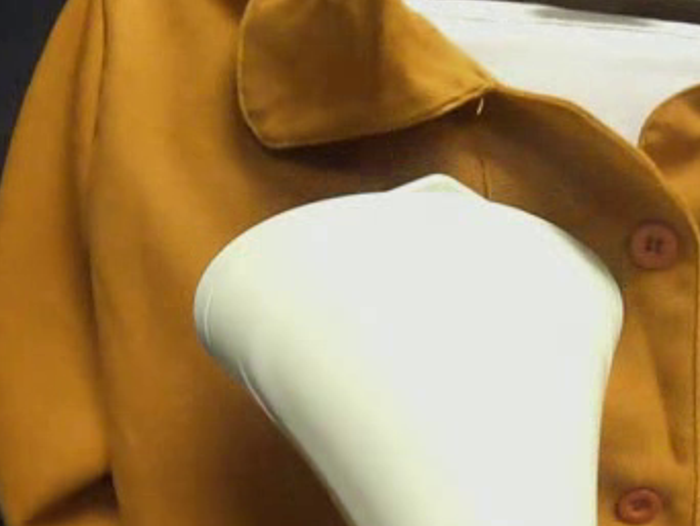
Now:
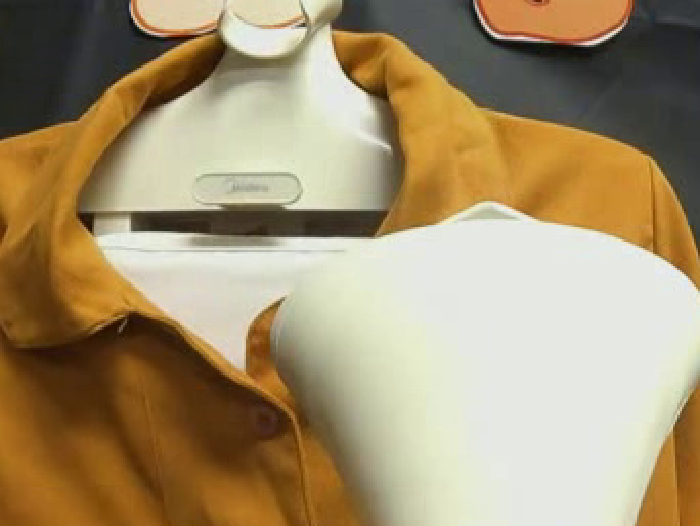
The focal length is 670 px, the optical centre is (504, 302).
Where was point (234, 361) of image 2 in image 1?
[639, 155]
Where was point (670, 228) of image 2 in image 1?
out of view
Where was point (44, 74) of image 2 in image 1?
out of view
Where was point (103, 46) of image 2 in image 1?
out of view
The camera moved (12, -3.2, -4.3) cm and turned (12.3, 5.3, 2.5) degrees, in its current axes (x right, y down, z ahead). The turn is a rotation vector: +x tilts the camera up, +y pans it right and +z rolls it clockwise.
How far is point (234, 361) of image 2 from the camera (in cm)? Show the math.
Match in image 1: (639, 155)
Lens distortion: too large to triangulate
Depth: about 24.2 cm
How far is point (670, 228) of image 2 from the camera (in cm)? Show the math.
Match in image 1: out of view, so can't triangulate
Depth: about 30.1 cm
